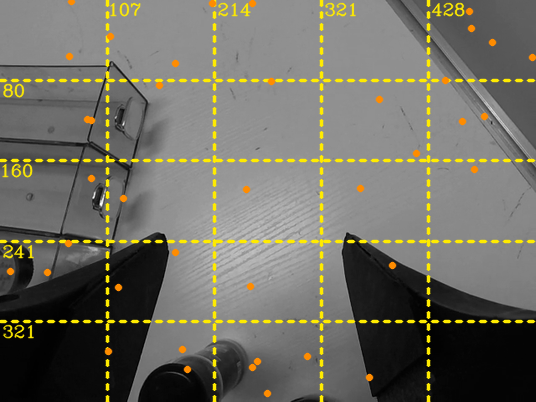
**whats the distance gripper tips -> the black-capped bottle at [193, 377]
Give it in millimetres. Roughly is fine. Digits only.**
92

